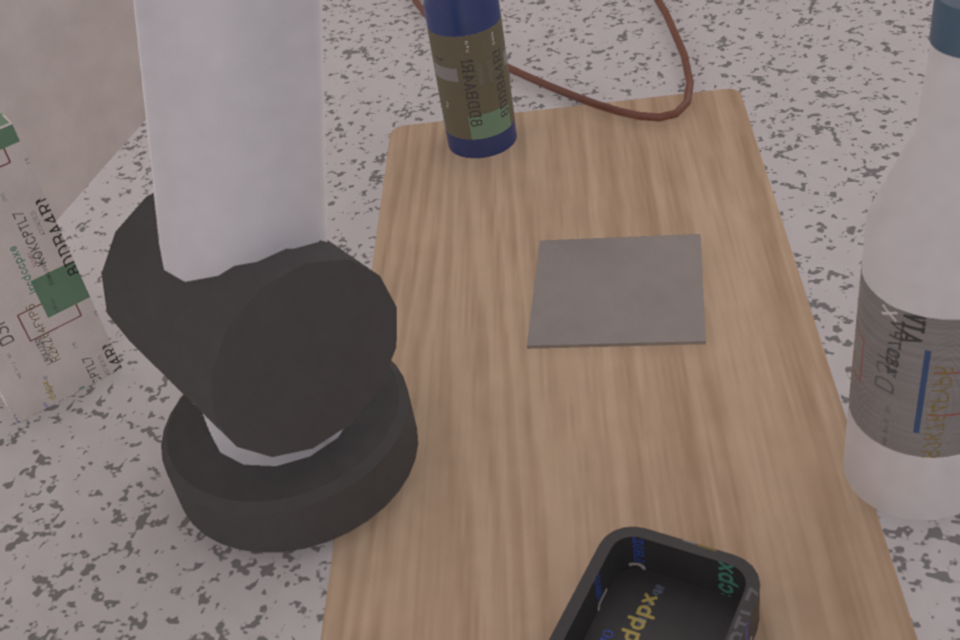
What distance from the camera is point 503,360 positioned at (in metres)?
0.622

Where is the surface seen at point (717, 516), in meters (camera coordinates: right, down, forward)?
(0.107, 0.088, 0.522)

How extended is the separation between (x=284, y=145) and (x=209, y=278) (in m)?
0.065

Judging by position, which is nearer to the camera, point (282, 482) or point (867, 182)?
point (282, 482)

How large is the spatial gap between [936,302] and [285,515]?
287 mm

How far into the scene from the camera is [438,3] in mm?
716

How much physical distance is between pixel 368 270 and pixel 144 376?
223 mm

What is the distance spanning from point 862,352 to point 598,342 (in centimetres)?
17.2

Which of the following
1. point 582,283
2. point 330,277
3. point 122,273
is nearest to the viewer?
point 330,277

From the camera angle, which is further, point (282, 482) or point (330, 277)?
point (282, 482)

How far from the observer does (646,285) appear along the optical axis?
0.650 m

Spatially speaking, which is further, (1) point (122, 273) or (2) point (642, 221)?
(2) point (642, 221)

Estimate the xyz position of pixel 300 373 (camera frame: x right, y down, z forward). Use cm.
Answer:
(-7.6, 2.3, 49.0)

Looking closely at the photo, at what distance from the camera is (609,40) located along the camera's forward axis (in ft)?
2.903

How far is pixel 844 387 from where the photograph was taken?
0.573 meters

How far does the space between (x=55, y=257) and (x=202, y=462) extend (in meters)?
0.148

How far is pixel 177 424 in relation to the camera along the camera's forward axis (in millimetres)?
566

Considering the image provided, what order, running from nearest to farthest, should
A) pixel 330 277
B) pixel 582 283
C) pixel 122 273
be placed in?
pixel 330 277
pixel 122 273
pixel 582 283

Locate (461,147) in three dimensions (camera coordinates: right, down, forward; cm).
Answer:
(-1.2, -11.6, 78.0)

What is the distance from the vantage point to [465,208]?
737 millimetres

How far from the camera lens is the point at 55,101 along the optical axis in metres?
1.014

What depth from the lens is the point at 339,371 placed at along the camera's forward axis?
1.654 feet

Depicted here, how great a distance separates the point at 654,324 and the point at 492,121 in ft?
0.695
